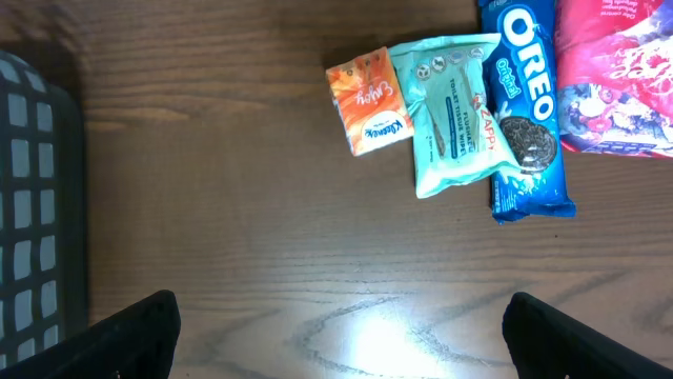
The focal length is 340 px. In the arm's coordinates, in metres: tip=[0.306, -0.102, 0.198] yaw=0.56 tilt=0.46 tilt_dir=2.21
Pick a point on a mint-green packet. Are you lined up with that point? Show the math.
Mint-green packet: pixel (461, 147)
Where the gripper would land: (347, 229)
Gap right in the image ≈ 0.086 m
Gap up in the image ≈ 0.068 m
Image right, in the arm's axes = (cos(yaw), sin(yaw)) = (cos(0.56), sin(0.56)) = (0.847, 0.531)
Image up, in the arm's axes = (-sin(yaw), cos(yaw)) = (-0.531, 0.847)
Move = gap right · image right + gap up · image up = 0.086 · (0.847, 0.531) + 0.068 · (-0.531, 0.847) = (0.037, 0.103) m
New position = tip + move = (0.306, -0.102) + (0.037, 0.103) = (0.343, 0.001) m
Length of the move = √(0.037² + 0.103²) = 0.109 m
Lined up (within 0.02 m)? 0.109 ≥ 0.02, so no
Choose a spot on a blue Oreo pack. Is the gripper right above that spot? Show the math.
Blue Oreo pack: pixel (519, 66)
Where the gripper would land: (347, 229)
Gap right in the image ≈ 0.129 m
Gap up in the image ≈ 0.129 m
Image right, in the arm's axes = (cos(yaw), sin(yaw)) = (cos(0.56), sin(0.56)) = (0.847, 0.531)
Image up, in the arm's axes = (-sin(yaw), cos(yaw)) = (-0.531, 0.847)
Move = gap right · image right + gap up · image up = 0.129 · (0.847, 0.531) + 0.129 · (-0.531, 0.847) = (0.041, 0.178) m
New position = tip + move = (0.306, -0.102) + (0.041, 0.178) = (0.347, 0.076) m
Length of the move = √(0.041² + 0.178²) = 0.183 m
Lined up (within 0.02 m)? 0.183 ≥ 0.02, so no
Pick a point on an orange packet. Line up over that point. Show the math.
Orange packet: pixel (368, 98)
Where the gripper would land: (347, 229)
Gap right in the image ≈ 0.017 m
Gap up in the image ≈ 0.108 m
Image right, in the arm's axes = (cos(yaw), sin(yaw)) = (cos(0.56), sin(0.56)) = (0.847, 0.531)
Image up, in the arm's axes = (-sin(yaw), cos(yaw)) = (-0.531, 0.847)
Move = gap right · image right + gap up · image up = 0.017 · (0.847, 0.531) + 0.108 · (-0.531, 0.847) = (-0.043, 0.101) m
New position = tip + move = (0.306, -0.102) + (-0.043, 0.101) = (0.263, -0.001) m
Length of the move = √((-0.043)² + 0.101²) = 0.110 m
Lined up already (within 0.02 m)? 0.110 ≥ 0.02, so no
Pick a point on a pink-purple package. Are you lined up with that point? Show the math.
Pink-purple package: pixel (613, 38)
Where the gripper would land: (347, 229)
Gap right in the image ≈ 0.179 m
Gap up in the image ≈ 0.138 m
Image right, in the arm's axes = (cos(yaw), sin(yaw)) = (cos(0.56), sin(0.56)) = (0.847, 0.531)
Image up, in the arm's axes = (-sin(yaw), cos(yaw)) = (-0.531, 0.847)
Move = gap right · image right + gap up · image up = 0.179 · (0.847, 0.531) + 0.138 · (-0.531, 0.847) = (0.078, 0.212) m
New position = tip + move = (0.306, -0.102) + (0.078, 0.212) = (0.384, 0.110) m
Length of the move = √(0.078² + 0.212²) = 0.226 m
Lined up (within 0.02 m)? 0.226 ≥ 0.02, so no
